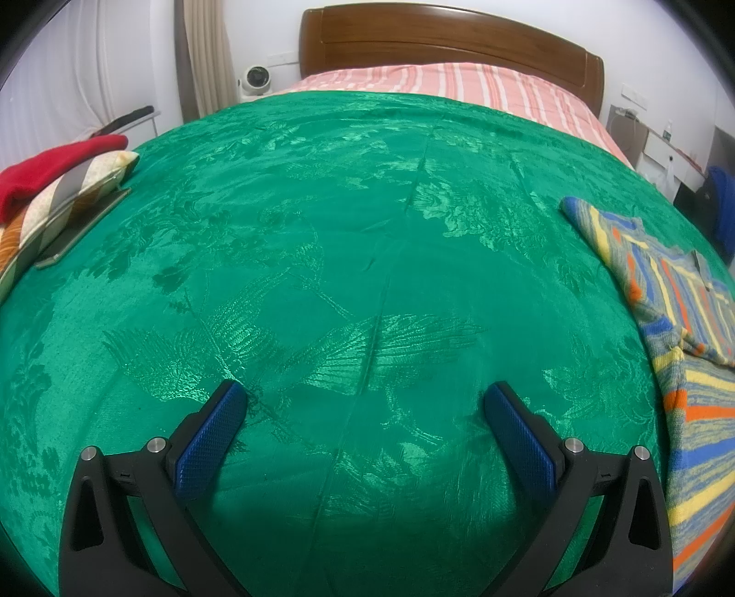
Q1. Depth of the spot at pixel 264,73 minus depth of the spot at pixel 316,149? Tell me briefly.
A1. That's about 1082 mm.

Q2. Depth of the spot at pixel 178,117 minus depth of the spot at pixel 161,151? Tell me briefly.
A2. That's about 1062 mm.

Q3. Depth of the spot at pixel 568,226 minus depth of the spot at pixel 353,266? Tell me briefly.
A3. That's about 46 mm.

Q4. Any idea how far the spot at pixel 264,73 is from the spot at pixel 568,226? Tell me briefly.
A4. Best guess: 2055 mm.

Q5. What's the straight distance from the spot at pixel 274,454 over to the spot at pixel 353,266? Tell me briefly.
A5. Estimated: 90 mm.

